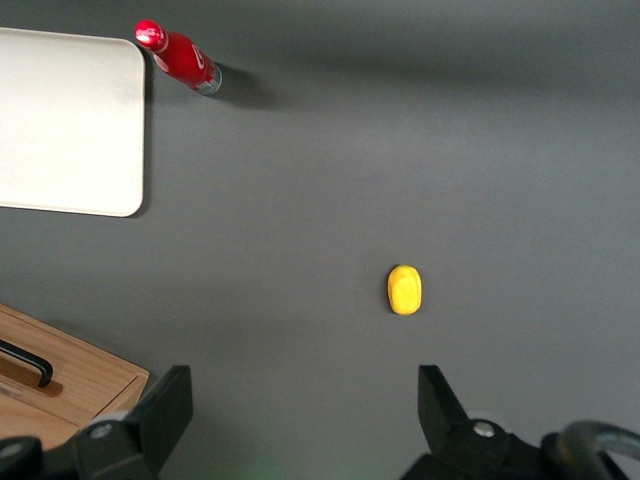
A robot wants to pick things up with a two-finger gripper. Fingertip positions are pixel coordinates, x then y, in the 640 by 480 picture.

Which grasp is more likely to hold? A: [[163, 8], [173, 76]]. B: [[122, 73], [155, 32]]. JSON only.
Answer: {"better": "A", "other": "finger_hits_object"}

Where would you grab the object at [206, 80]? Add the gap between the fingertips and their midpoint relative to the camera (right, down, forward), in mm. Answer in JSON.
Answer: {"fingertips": [[149, 69], [179, 25]], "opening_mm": 60, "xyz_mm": [-182, -219, 434]}

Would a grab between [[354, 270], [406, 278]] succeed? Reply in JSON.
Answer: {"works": false, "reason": "finger_hits_object"}

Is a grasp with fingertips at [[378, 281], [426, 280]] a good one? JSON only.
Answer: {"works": true}

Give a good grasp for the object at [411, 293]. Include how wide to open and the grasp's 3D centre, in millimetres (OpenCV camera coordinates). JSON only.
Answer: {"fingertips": [[381, 288], [423, 287]], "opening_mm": 68, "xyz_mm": [125, 76, 621]}

